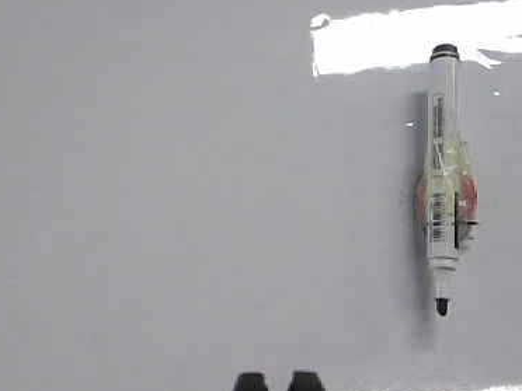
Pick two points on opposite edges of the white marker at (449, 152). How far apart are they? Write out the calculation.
Real span ≈ 13.3 cm
Endpoints: (449, 44), (449, 303)
Span in the image = 303 - 44 = 259 px
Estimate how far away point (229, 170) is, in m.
0.350
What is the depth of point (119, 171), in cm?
34.9
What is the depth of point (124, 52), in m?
0.367
